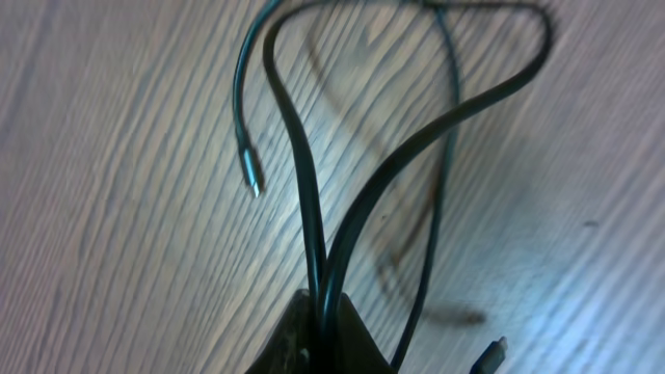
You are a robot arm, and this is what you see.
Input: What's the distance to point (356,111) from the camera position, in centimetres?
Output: 20.3 centimetres
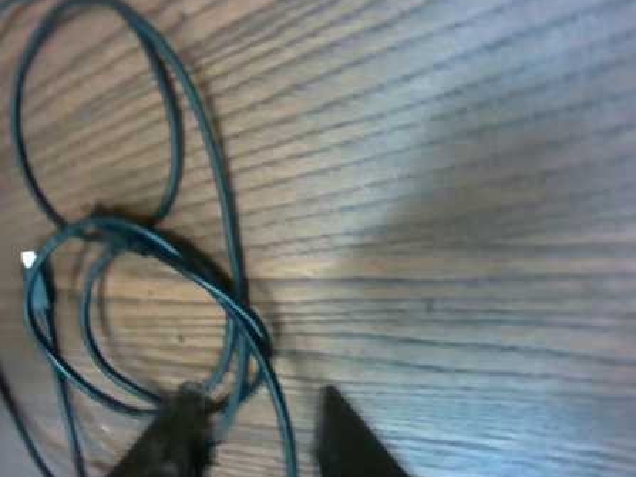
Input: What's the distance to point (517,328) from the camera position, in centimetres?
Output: 15.9 centimetres
